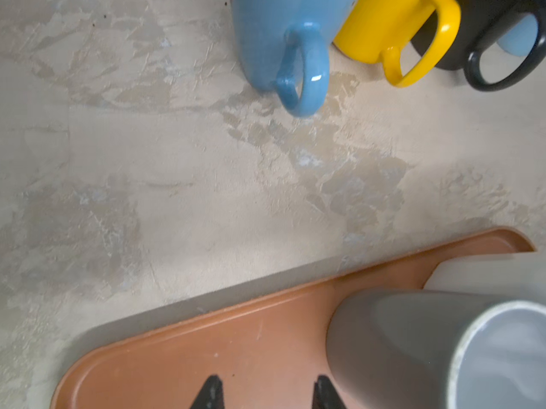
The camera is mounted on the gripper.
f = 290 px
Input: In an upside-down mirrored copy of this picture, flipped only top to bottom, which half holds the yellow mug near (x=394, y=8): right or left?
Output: Right.
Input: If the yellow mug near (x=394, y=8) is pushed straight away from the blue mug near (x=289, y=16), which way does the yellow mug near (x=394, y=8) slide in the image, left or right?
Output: Right.
